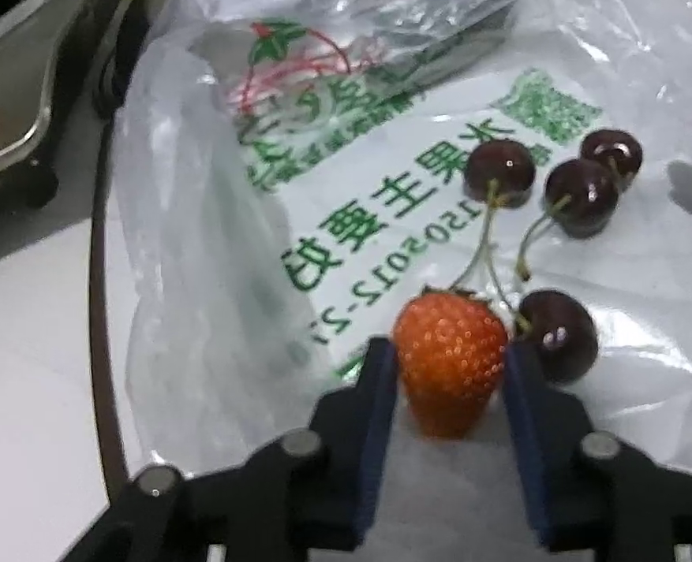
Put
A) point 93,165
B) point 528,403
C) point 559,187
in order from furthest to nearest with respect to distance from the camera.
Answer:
1. point 93,165
2. point 559,187
3. point 528,403

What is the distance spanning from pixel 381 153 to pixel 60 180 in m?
0.19

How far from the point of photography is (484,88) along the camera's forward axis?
0.23 m

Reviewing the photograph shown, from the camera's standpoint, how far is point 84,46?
0.27 metres

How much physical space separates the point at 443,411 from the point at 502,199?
0.304ft

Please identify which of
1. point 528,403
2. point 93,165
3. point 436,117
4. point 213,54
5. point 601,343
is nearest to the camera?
point 528,403

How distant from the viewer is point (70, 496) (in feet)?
0.46

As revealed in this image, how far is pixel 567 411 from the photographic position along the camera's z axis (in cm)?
8.7

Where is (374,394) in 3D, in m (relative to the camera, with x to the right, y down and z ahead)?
(0.005, 0.024, 0.099)

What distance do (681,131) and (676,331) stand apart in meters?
0.11

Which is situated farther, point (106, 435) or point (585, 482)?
point (106, 435)

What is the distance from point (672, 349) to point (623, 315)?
0.02 m

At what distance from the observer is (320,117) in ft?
0.70

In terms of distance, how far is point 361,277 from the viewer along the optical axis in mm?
174

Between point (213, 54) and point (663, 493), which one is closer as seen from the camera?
point (663, 493)

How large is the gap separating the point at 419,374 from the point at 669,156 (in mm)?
165

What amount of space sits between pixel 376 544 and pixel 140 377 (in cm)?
9.7

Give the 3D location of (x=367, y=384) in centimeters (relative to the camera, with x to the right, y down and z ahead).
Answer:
(0.4, 2.2, 10.3)

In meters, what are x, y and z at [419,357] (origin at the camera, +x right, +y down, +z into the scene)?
(0.018, 0.019, 0.120)

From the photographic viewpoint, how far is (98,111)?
11.39 inches

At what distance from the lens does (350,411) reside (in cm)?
9.4

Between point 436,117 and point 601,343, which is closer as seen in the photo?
point 601,343

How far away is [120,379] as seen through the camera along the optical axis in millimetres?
166
